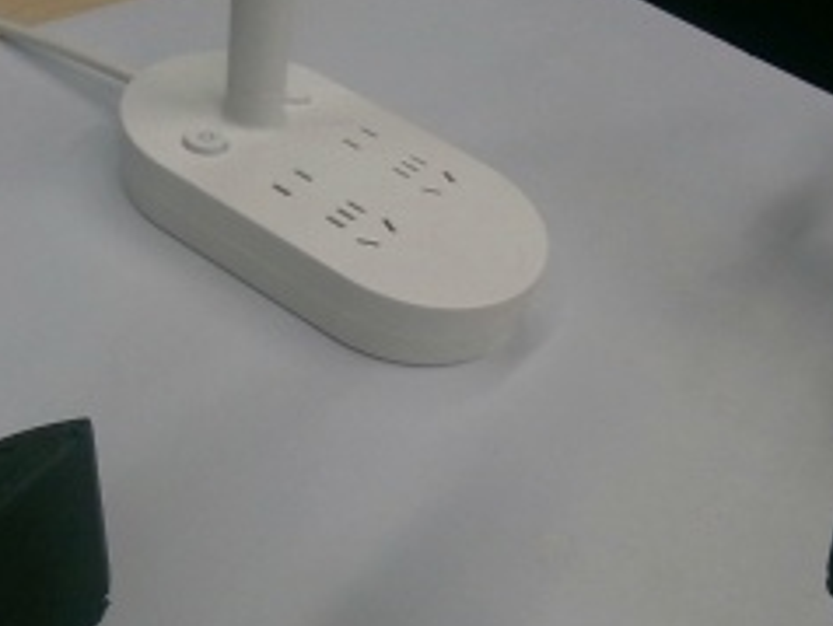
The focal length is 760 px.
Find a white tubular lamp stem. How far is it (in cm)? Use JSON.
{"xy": [257, 96], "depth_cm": 28.2}
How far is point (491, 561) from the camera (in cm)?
23.3
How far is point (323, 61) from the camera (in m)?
0.396
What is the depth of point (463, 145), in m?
0.375
